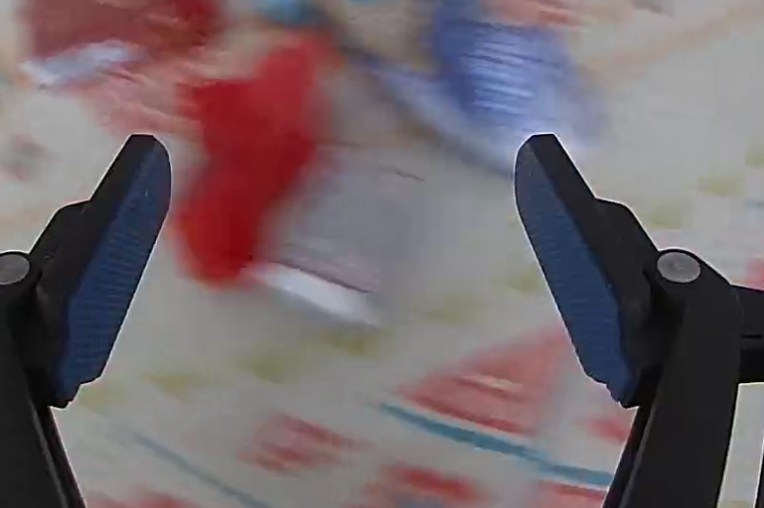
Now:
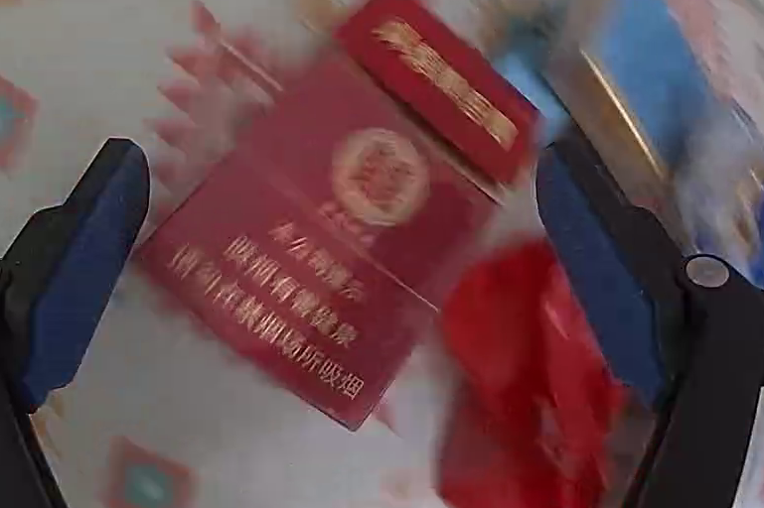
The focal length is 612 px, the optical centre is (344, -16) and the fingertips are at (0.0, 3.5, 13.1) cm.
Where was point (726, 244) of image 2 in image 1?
[394, 57]
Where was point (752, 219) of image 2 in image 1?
[415, 37]
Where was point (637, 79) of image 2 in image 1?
out of view
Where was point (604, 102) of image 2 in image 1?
out of view
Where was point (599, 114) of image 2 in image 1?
out of view
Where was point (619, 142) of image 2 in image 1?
[331, 3]
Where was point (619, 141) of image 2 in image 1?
[330, 2]
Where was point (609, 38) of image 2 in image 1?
out of view
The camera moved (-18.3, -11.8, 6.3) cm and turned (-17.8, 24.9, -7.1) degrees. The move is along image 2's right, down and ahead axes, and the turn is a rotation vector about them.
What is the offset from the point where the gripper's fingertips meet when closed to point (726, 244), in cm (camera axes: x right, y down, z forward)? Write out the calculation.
Same point in image 1: (394, 57)
Lens distortion: too large to triangulate
Estimated depth ≈ 13.6 cm
Right of the camera ≈ 10.7 cm
Down from the camera ≈ 7.3 cm
From the fingertips = (right, down, depth) - fingertips = (10.7, 7.3, 13.6) - (0.0, 3.5, 13.1) = (10.7, 3.8, 0.5) cm
Would closing now pinch that exact spot? no
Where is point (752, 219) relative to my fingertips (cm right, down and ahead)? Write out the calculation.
Same point in image 1: (415, 37)
Lens distortion: too large to triangulate
Estimated depth ≈ 13.6 cm
Right of the camera ≈ 11.6 cm
Down from the camera ≈ 6.7 cm
From the fingertips = (right, down, depth) - fingertips = (11.6, 6.7, 13.6) - (0.0, 3.5, 13.1) = (11.6, 3.2, 0.5) cm
Would closing now pinch that exact spot? no
